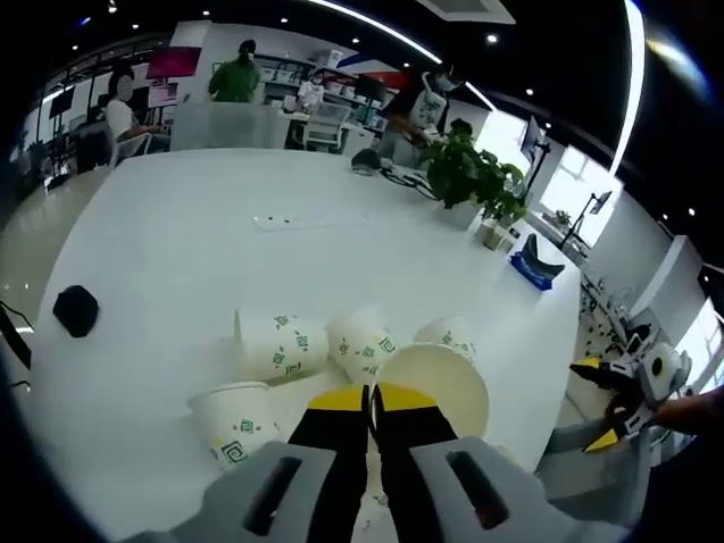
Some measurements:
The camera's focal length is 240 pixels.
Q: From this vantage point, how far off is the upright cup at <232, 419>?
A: 119 millimeters
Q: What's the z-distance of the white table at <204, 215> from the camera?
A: 377 millimeters
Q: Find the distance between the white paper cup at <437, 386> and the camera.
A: 123 millimeters
